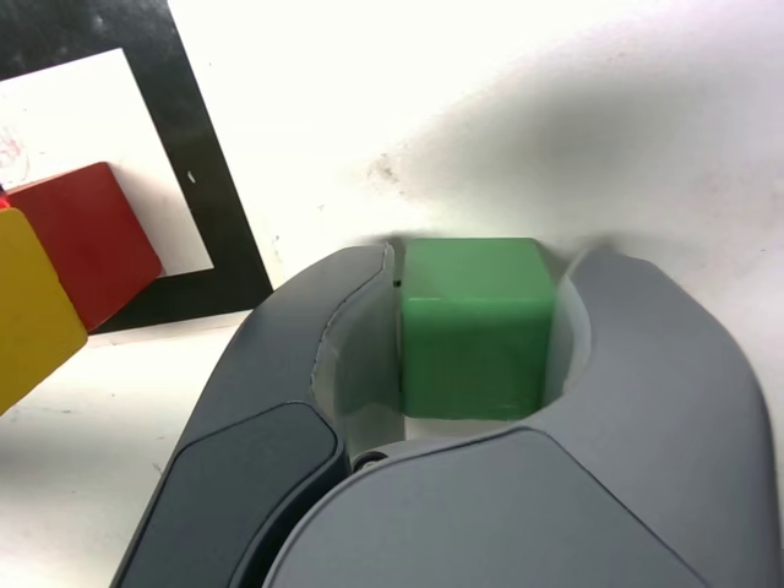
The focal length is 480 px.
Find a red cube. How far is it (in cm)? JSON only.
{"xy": [80, 214], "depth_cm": 13.7}
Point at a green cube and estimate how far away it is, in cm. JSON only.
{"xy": [478, 305], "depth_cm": 11.3}
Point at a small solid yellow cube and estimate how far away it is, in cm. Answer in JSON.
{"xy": [42, 331], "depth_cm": 11.9}
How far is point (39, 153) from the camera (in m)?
0.152
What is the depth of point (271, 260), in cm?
16.2
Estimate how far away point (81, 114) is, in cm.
14.4
